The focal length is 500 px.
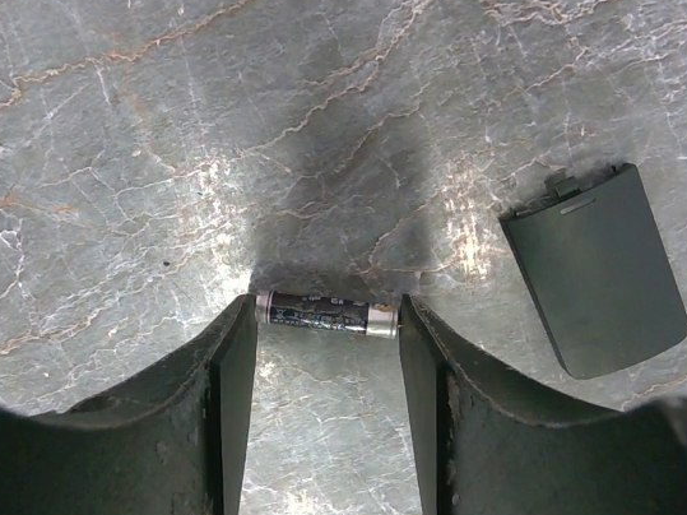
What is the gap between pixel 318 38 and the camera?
13.3cm

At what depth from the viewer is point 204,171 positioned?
5.66 inches

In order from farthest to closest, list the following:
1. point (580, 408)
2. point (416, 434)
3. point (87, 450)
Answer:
point (416, 434) → point (580, 408) → point (87, 450)

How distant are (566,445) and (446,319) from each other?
0.11m

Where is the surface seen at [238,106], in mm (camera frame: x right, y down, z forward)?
(-29, -42, 139)

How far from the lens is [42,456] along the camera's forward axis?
4.3 centimetres

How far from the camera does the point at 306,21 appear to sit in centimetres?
13.2

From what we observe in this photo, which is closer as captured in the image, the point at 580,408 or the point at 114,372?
the point at 580,408

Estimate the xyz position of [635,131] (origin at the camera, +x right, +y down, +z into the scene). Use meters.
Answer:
(0.081, -0.035, 0.138)

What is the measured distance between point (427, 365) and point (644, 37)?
10.5 centimetres

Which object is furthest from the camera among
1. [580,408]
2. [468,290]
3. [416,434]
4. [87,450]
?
[468,290]

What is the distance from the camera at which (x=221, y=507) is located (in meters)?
0.10

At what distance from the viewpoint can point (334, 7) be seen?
5.15 inches

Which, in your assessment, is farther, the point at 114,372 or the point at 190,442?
the point at 114,372

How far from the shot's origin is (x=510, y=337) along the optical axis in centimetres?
15.5

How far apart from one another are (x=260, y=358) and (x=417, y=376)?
0.06 m

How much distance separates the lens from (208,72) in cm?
13.6

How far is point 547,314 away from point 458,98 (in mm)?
68

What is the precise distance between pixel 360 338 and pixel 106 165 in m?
0.09

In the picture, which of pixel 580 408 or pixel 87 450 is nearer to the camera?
pixel 87 450

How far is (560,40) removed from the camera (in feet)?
0.43

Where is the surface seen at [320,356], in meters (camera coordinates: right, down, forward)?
(-0.007, 0.031, 0.159)

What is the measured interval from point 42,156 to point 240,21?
0.07 m
